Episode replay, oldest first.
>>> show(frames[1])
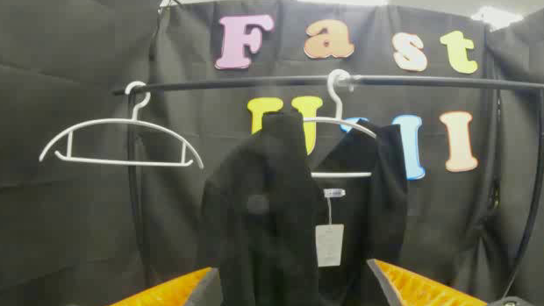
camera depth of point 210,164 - 118.3 centimeters
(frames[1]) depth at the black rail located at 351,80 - 43.7 centimeters
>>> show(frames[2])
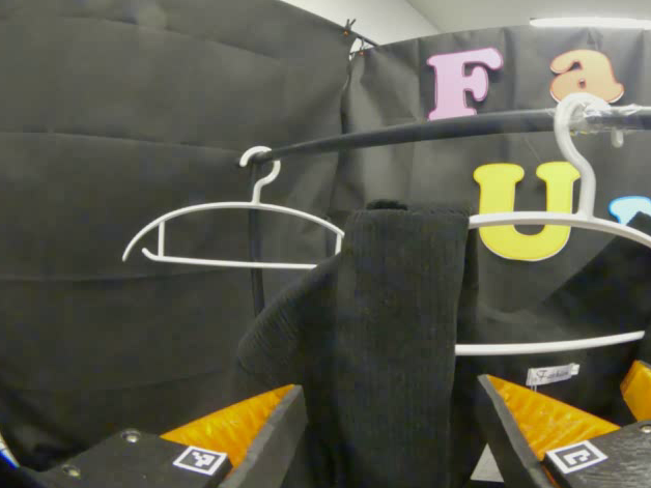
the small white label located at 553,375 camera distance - 20.1 centimeters
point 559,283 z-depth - 67.1 centimeters
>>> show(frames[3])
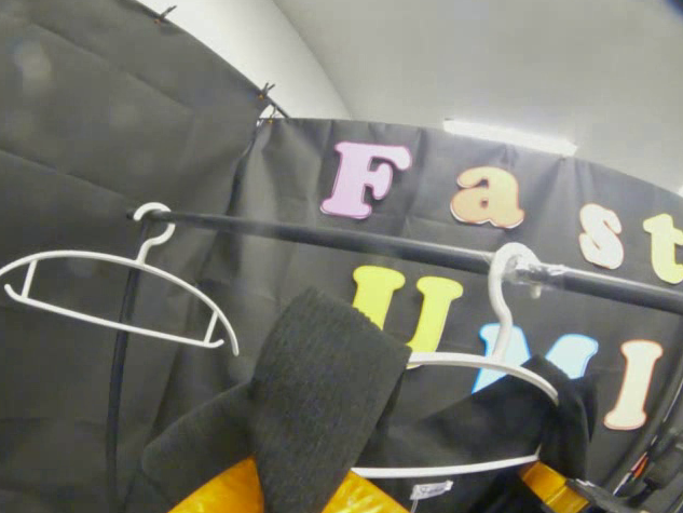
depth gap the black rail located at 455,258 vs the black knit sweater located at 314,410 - 14.4 centimeters
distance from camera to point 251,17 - 165.0 centimeters
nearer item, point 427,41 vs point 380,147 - Point 380,147
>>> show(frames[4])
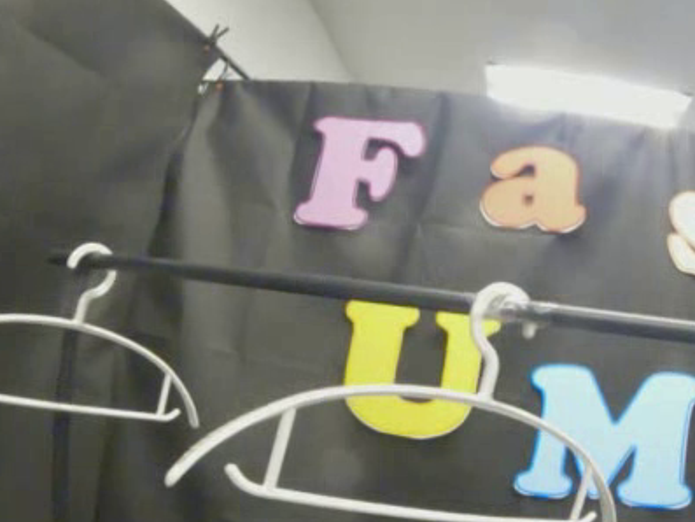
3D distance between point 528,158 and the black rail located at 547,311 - 88.4 centimeters
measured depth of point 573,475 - 81.1 centimeters
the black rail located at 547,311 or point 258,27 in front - The black rail located at 547,311
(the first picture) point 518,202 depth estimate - 73.2 centimeters
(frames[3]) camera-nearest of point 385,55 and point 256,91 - Point 256,91
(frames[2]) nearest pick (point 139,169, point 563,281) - Point 563,281
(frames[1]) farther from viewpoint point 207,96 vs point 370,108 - Point 207,96
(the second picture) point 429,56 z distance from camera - 102.9 centimeters
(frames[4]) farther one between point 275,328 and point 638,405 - Point 275,328
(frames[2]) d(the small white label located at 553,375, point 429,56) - 127.1 centimeters
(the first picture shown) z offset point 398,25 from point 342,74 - 56.2 centimeters
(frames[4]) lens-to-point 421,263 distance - 111.9 centimeters
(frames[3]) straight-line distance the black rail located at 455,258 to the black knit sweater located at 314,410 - 18.3 centimeters
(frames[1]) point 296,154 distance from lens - 37.3 centimeters
